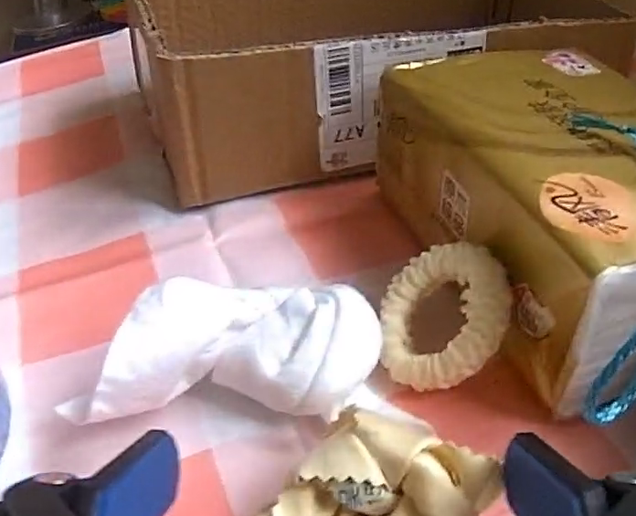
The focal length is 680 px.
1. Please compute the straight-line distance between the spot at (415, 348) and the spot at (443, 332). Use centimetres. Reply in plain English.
The distance separating the spot at (415, 348) and the spot at (443, 332) is roughly 1.0 cm.
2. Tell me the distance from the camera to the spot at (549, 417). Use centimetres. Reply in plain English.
The estimated depth of the spot at (549, 417) from the camera is 19.5 cm.
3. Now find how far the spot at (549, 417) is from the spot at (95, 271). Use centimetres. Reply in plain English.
Going straight from the spot at (95, 271) to the spot at (549, 417) covers 17.5 cm.
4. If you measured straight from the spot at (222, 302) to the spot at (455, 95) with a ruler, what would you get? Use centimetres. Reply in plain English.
The straight-line distance between the spot at (222, 302) and the spot at (455, 95) is 10.8 cm.
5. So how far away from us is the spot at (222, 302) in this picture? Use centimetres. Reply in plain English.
The depth of the spot at (222, 302) is 19.1 cm.
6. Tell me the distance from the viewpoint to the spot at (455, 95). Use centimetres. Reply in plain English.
Measured from the camera, the spot at (455, 95) is 22.8 cm away.
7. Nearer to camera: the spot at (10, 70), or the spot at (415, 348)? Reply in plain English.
Comparing how far the spot at (10, 70) and the spot at (415, 348) are from the camera, the nearer is the spot at (415, 348).
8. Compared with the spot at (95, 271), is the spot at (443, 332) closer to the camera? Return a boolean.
True
